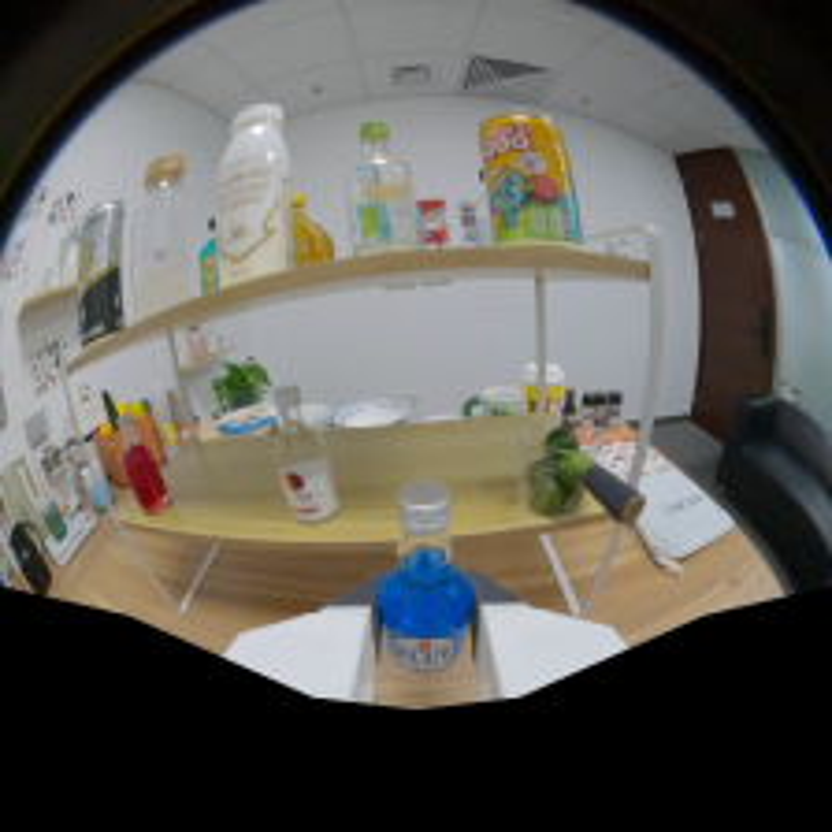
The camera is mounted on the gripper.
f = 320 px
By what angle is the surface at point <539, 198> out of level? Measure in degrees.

87°

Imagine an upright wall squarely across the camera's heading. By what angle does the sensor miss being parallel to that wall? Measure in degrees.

22°

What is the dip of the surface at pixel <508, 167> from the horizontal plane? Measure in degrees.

88°

